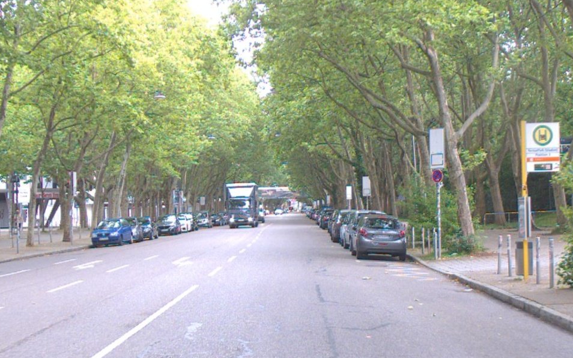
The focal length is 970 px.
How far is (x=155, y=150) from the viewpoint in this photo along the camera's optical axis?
76151 millimetres

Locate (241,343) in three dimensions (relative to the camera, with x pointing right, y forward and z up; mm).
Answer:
(-544, 11496, -1872)

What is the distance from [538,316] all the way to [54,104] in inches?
1373

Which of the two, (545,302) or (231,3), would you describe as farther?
(231,3)

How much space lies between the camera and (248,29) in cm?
3632

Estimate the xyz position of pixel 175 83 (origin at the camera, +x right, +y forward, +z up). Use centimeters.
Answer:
(-628, 5515, 516)

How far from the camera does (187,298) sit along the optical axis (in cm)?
1764

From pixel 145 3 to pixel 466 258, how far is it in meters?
31.9

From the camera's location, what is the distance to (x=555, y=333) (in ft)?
43.3

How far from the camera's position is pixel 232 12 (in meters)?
32.3

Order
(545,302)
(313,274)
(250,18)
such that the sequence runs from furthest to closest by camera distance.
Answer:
(250,18) → (313,274) → (545,302)

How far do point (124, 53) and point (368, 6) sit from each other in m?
11.7

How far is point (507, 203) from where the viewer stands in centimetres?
6908

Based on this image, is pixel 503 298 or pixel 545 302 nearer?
pixel 545 302

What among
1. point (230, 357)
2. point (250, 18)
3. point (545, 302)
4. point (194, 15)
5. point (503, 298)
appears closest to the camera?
point (230, 357)

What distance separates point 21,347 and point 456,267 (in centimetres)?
1704

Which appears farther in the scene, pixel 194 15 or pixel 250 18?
pixel 194 15

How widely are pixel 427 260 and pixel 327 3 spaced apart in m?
8.56

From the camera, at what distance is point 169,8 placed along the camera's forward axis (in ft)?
196

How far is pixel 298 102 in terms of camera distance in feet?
174

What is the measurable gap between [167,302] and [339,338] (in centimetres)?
575

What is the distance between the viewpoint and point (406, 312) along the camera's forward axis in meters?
15.6

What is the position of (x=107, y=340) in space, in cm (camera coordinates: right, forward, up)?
(-222, 1197, -191)
